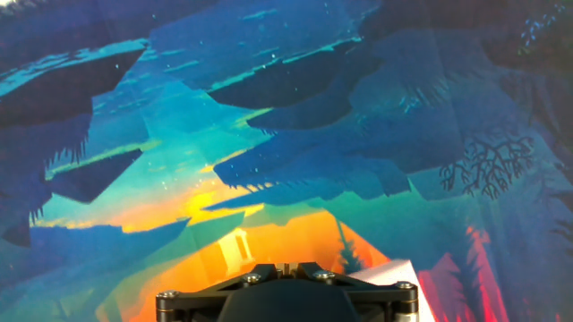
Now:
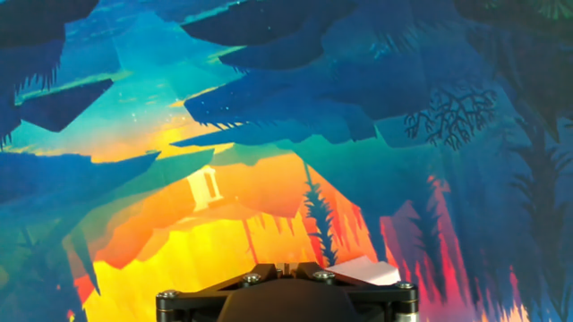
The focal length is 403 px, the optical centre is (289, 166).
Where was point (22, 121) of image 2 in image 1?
[53, 194]
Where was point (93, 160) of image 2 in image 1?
[124, 230]
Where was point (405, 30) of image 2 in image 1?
[435, 81]
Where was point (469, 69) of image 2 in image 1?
[504, 116]
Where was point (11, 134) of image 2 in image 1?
[42, 208]
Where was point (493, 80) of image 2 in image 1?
[530, 126]
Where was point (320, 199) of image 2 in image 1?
[355, 256]
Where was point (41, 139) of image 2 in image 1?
[72, 212]
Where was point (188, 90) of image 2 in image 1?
[217, 155]
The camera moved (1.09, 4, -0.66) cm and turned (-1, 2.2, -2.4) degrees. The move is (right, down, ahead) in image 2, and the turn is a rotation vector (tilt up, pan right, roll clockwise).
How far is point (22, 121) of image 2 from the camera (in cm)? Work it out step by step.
In image 1: (53, 194)
Lens distortion: small
With the camera's turn undone = (53, 194) rotated by (1, -2.2, 2.4) degrees = (31, 177)
Shift in y = 177 - 121 = 56 px
Pixels from centre = 177 - 166 = 11 px
Depth = (focal length * move down - pixels from centre * move ahead) / shift = (403 * 4 - 11 * (-0.66)) / 56 = (1612 - (-7.26)) / 56 = 1619.26 / 56 = 28.9 cm
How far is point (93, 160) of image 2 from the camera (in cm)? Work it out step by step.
In image 1: (124, 230)
Lens distortion: small
With the camera's turn undone = (124, 230) rotated by (1, -2.2, 2.4) degrees = (104, 216)
Shift in y = 216 - 160 = 56 px
Pixels from centre = 216 - 166 = 50 px
Depth = (focal length * move down - pixels from centre * move ahead) / shift = (403 * 4 - 50 * (-0.66)) / 56 = (1612 - (-33)) / 56 = 1645 / 56 = 29.4 cm
